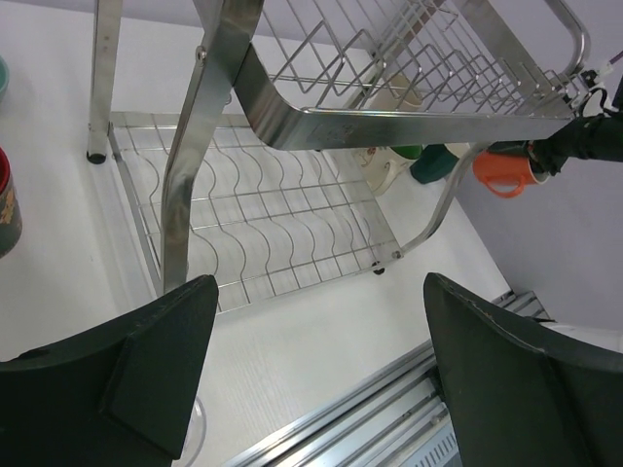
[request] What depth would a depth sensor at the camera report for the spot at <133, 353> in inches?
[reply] 3.3 inches or so.
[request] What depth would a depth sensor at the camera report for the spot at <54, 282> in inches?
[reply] 16.5 inches or so.
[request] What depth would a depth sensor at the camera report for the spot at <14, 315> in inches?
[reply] 15.3 inches or so.
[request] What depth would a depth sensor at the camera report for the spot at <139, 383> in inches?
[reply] 3.4 inches or so.
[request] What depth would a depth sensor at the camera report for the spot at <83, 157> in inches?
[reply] 19.7 inches or so.
